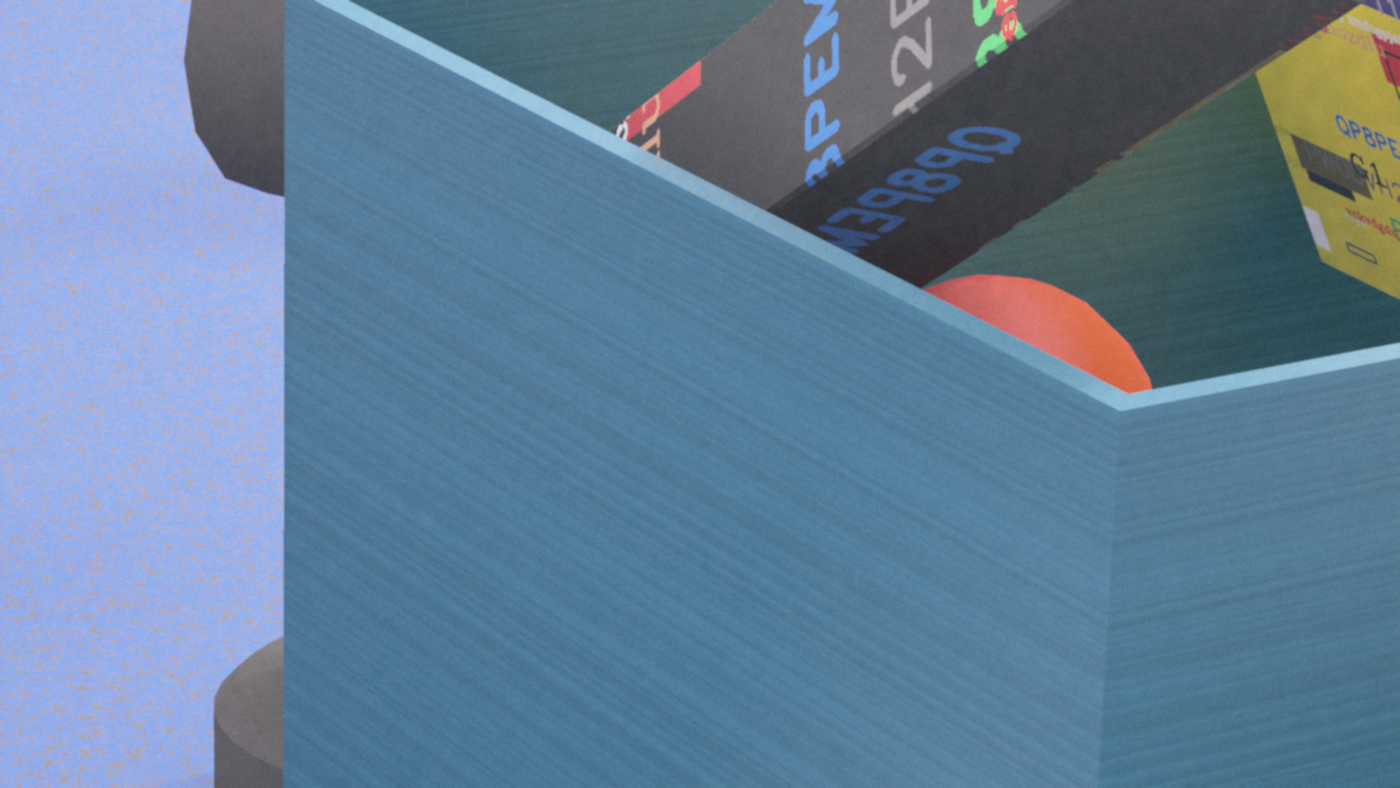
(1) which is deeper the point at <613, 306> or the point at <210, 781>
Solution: The point at <210, 781>, by depth.
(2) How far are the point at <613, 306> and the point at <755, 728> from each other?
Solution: ~7.6 cm
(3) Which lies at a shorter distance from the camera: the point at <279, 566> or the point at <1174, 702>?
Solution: The point at <1174, 702> is closer to the camera.
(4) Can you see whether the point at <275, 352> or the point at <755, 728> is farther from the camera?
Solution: The point at <275, 352> is the more distant one.
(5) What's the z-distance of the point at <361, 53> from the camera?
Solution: Roughly 93.4 cm.
